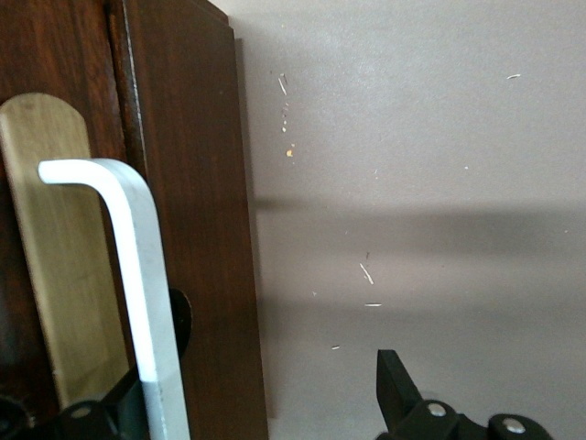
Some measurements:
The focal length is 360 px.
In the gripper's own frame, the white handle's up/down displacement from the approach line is 76 mm up.
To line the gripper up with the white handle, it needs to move 40 mm left.
